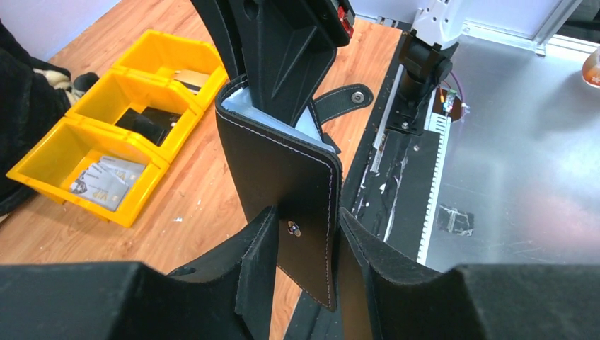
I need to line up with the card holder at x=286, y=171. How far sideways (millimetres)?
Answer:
7 to the left
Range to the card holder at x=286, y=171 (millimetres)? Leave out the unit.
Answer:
118
